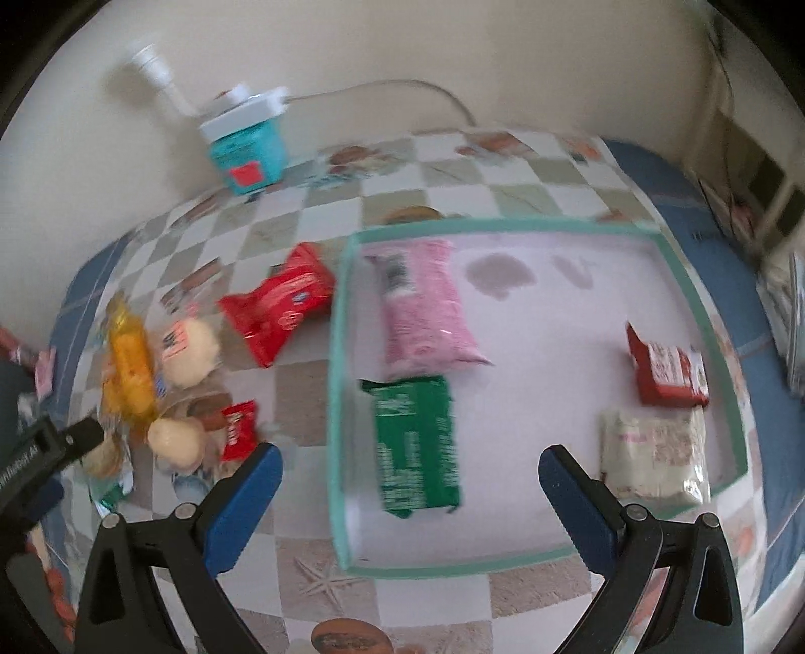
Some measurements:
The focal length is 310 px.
> Suppose the gripper picks items starting from the bottom of the frame and working up. Which of the white packet at (x=653, y=453) or the pink packet at (x=422, y=312) does it pick first?
the white packet
> Sweeping your eyes across the image from right to left, which do you reach first, the pink packet at (x=422, y=312) or the small red sachet at (x=236, y=427)?
the pink packet
> Seen from the camera, does reaching the small red sachet at (x=236, y=427) from its left put the hand between the green packet at (x=418, y=442) and the small red sachet at (x=236, y=427)?
no
> Suppose the robot wants the red box at (x=667, y=370) to leave its view as fast as possible. Should it rotate the camera right or left?
left
> To slide the red box at (x=667, y=370) toward the centre of the photo, which side of it should I push, right or left?
right
